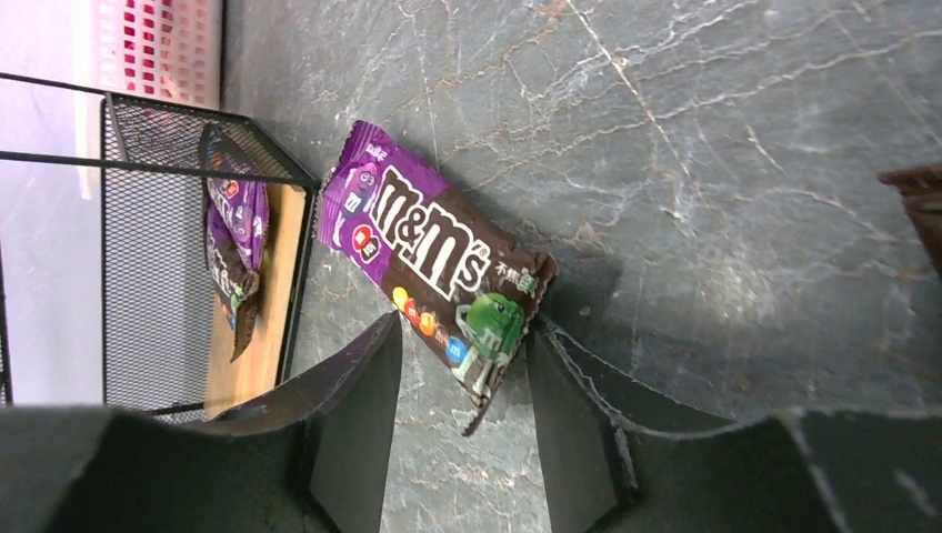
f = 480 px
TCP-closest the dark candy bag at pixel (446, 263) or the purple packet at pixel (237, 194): the dark candy bag
